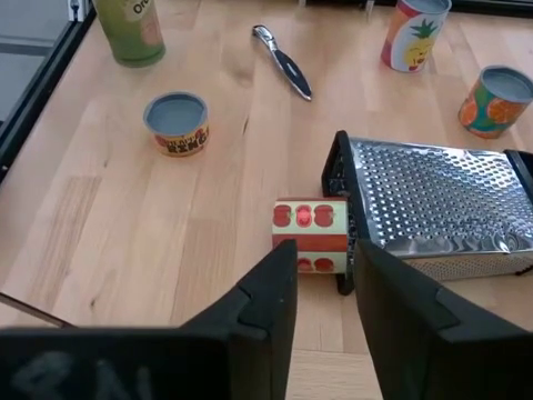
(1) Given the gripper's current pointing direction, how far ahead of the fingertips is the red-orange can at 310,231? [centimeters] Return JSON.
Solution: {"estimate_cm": 15.2}
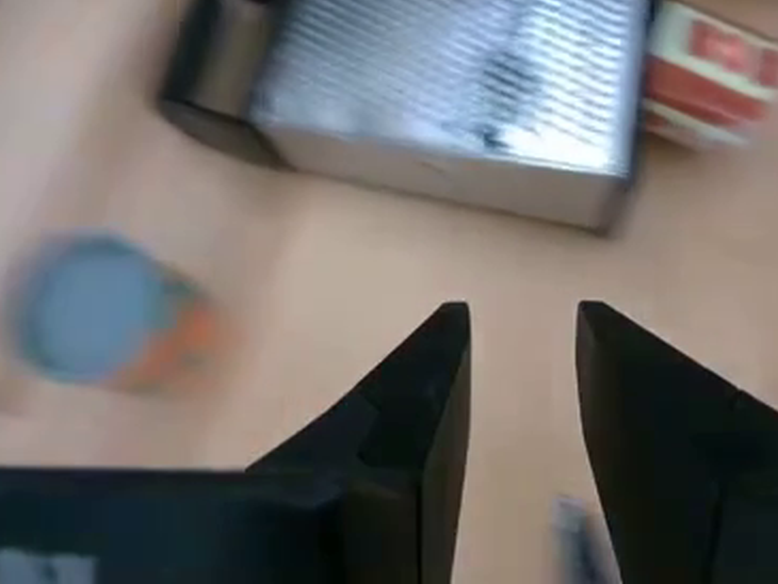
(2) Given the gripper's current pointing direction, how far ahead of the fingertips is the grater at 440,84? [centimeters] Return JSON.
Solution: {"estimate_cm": 21.1}
